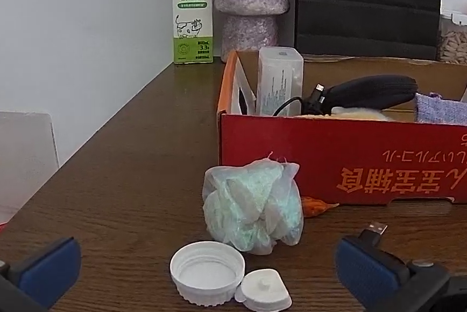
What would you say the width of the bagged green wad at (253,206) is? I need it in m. ~0.058 m
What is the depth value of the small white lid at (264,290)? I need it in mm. ~208 mm
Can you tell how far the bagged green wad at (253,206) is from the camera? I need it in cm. ~21.8 cm
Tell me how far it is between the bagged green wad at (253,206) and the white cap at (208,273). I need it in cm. ~4.5 cm
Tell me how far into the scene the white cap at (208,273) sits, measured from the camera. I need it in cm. ~21.5 cm
